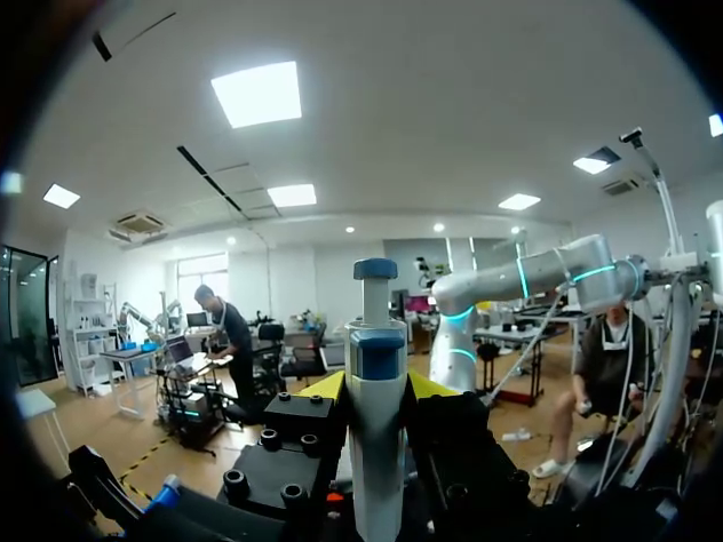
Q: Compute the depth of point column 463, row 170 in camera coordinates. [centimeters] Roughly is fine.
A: The camera sees point column 463, row 170 at a depth of 267 centimeters.
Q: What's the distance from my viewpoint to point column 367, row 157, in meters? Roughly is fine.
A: In camera coordinates, point column 367, row 157 has a depth of 2.37 meters.
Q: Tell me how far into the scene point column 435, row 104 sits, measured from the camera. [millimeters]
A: Point column 435, row 104 is at a depth of 1553 millimeters.
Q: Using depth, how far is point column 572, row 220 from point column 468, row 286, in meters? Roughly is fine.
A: The straight-line distance between point column 572, row 220 and point column 468, row 286 is 6.47 meters.
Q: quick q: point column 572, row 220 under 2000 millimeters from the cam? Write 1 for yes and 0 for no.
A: 0
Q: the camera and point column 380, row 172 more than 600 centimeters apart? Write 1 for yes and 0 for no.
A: 0
